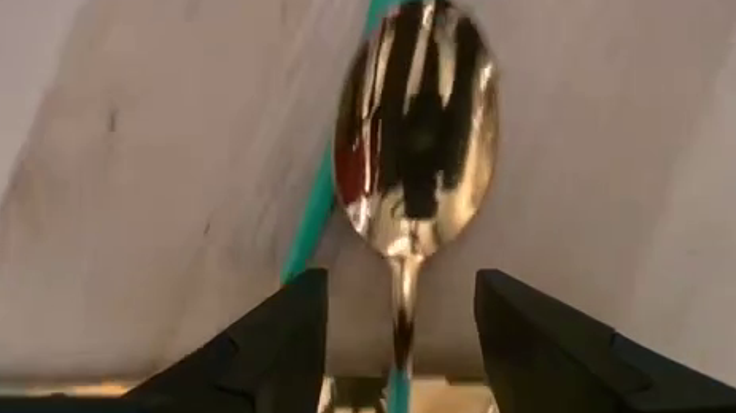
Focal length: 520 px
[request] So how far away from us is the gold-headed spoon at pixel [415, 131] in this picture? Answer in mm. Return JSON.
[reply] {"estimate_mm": 101}
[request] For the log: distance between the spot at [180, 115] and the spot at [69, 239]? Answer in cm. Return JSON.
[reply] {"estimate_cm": 3.6}
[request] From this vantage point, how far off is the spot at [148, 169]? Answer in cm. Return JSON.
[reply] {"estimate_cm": 10.9}
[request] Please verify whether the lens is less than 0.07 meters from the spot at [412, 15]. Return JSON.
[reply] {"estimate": false}
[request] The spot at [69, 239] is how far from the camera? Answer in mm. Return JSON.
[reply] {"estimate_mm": 109}
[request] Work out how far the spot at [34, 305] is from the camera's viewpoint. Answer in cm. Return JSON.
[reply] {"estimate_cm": 10.9}
